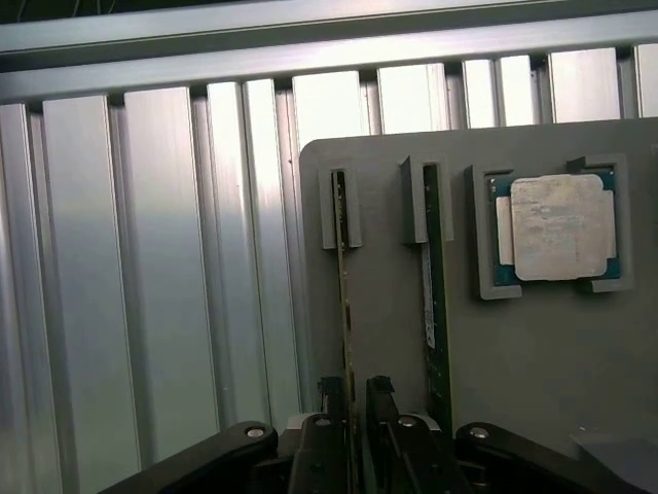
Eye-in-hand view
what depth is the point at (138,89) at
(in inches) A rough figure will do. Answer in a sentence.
From the viewpoint of this photo, the point at (138,89) is 8 inches away.
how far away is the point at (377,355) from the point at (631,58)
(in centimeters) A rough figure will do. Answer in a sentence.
The estimated distance from the point at (377,355) to the point at (631,58) is 18 centimeters.
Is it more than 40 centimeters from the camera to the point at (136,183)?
No
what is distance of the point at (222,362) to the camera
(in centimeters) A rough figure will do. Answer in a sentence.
From the viewpoint of this photo, the point at (222,362) is 19 centimeters away.
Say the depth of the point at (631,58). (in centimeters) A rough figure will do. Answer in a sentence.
The camera sees the point at (631,58) at a depth of 19 centimeters.
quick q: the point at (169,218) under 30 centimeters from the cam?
Yes
